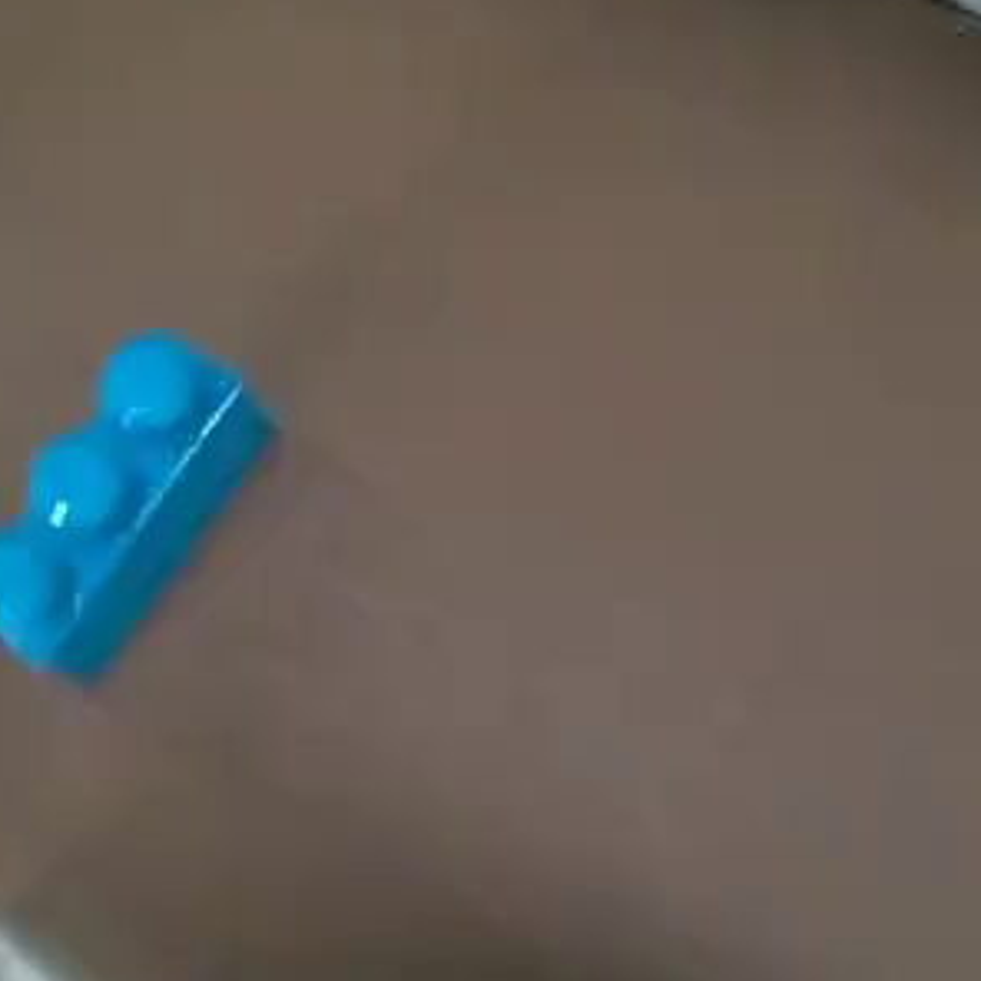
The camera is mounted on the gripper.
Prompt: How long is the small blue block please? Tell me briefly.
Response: Best guess, 0.093 metres.

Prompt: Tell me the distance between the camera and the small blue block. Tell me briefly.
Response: Approximately 0.341 metres.

